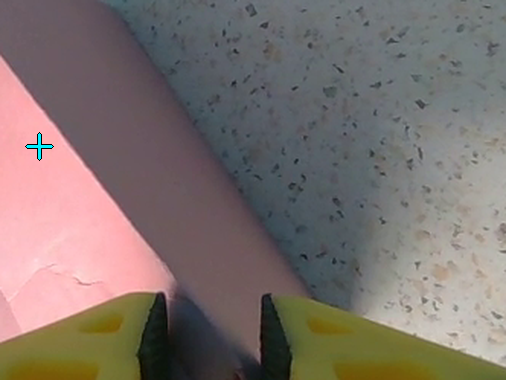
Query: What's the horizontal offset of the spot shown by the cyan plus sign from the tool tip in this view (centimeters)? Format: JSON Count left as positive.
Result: {"left_cm": 3.5}
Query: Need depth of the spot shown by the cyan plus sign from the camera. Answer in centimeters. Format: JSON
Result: {"estimate_cm": 12.0}
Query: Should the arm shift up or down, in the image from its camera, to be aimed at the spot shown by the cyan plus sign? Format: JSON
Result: {"estimate": "up"}
